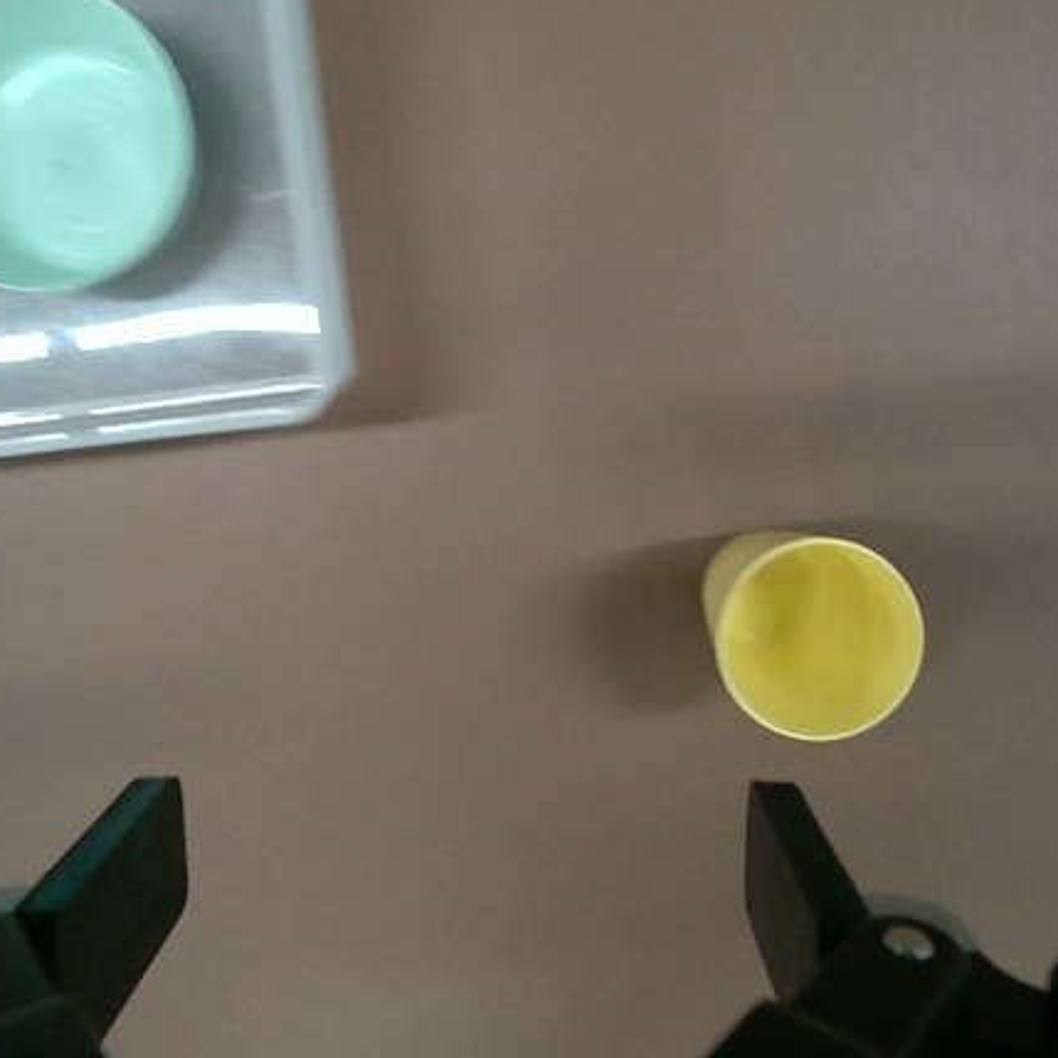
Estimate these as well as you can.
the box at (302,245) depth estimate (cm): 41
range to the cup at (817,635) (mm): 398
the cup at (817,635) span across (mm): 77
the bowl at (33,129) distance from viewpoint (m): 0.41
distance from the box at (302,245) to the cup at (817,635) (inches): 11
